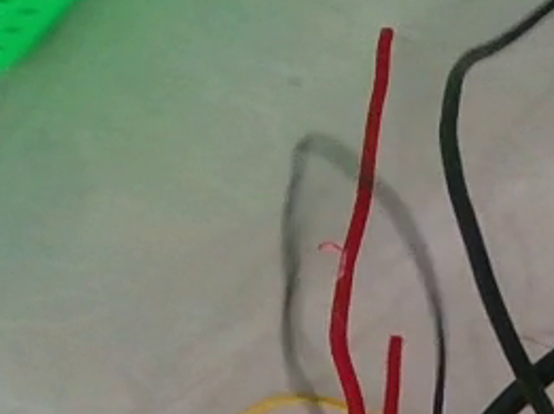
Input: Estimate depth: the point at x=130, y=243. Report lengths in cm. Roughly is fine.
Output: About 24 cm.
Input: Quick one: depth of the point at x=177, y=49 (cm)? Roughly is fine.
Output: About 24 cm.
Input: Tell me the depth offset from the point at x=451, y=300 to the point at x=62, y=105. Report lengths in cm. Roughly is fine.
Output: About 7 cm.
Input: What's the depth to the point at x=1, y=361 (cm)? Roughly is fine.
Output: About 27 cm.
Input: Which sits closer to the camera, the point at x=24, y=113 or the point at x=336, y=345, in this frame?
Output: The point at x=336, y=345.
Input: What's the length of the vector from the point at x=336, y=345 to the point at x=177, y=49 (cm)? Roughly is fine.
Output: About 9 cm.
